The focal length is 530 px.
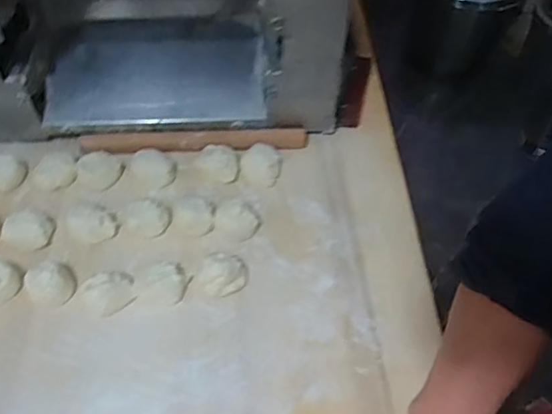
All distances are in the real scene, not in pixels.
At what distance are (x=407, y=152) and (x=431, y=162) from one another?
0.08 meters

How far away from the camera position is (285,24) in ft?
2.00

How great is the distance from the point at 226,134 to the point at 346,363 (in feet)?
1.13

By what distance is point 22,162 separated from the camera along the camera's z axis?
70.6 cm

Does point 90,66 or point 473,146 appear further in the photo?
point 473,146

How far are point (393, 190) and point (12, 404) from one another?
1.623 feet

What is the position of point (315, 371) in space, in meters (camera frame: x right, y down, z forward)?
(0.041, 0.172, 0.556)

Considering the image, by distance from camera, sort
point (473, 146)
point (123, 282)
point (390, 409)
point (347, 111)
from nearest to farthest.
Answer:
point (390, 409)
point (123, 282)
point (347, 111)
point (473, 146)

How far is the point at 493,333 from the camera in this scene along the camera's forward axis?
42.5cm

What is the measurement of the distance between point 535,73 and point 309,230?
1.58 m

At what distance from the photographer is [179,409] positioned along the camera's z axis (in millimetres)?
528

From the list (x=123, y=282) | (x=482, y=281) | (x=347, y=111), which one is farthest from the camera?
(x=347, y=111)

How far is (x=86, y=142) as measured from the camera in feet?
2.39

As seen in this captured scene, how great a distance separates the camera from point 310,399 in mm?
541

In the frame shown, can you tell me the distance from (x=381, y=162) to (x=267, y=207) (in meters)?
0.17

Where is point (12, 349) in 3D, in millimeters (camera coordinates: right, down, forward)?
(-276, 150, 554)

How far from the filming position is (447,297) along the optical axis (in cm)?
156.2

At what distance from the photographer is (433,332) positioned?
1.908 feet

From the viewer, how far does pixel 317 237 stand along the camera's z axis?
65.4 cm

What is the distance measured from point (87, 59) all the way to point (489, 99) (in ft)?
5.33

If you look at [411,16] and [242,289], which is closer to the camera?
[242,289]

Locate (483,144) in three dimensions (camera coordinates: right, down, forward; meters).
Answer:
(0.685, -0.207, 1.765)

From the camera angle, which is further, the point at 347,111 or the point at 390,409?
the point at 347,111
